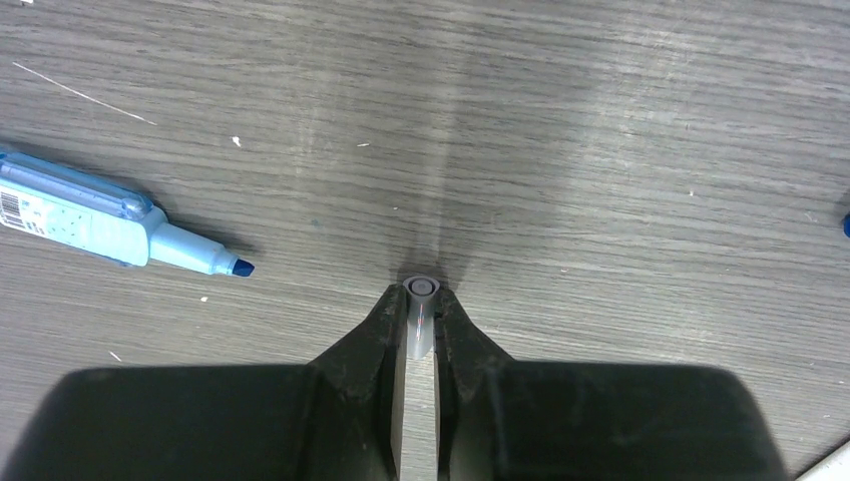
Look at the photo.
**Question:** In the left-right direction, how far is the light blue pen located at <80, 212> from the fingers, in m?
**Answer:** 0.100 meters left.

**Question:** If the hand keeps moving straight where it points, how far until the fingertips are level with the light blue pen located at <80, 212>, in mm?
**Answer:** Around 7 millimeters.

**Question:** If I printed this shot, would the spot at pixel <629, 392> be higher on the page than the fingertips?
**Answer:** No.

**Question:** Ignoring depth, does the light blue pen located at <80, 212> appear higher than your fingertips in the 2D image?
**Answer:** Yes.

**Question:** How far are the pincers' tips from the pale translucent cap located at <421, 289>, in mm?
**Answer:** Around 7 millimeters.

